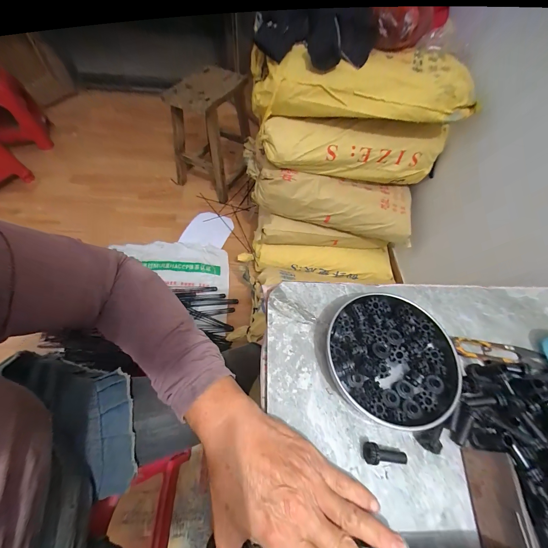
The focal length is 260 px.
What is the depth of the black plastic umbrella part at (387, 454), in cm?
24.6
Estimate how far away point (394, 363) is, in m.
0.276
